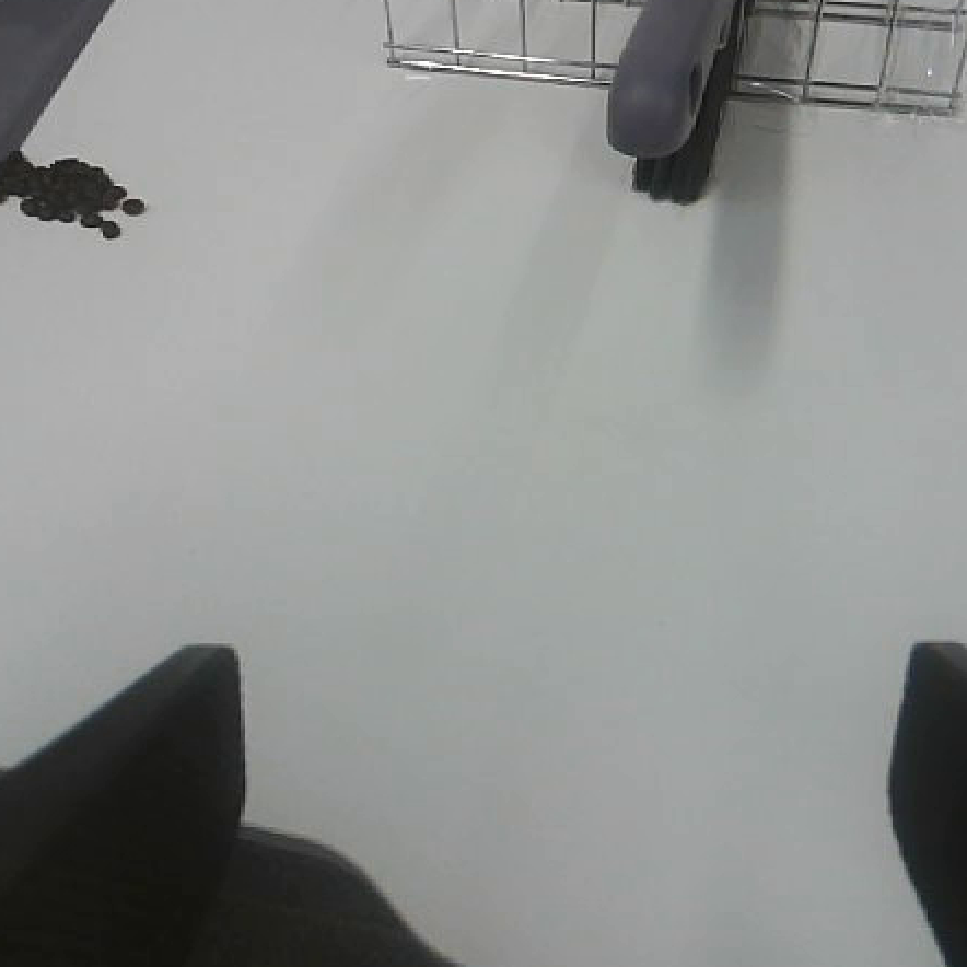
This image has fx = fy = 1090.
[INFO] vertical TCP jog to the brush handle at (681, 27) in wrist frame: 6.9cm up
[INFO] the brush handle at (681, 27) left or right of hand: right
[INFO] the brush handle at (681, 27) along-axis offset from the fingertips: 29.2cm
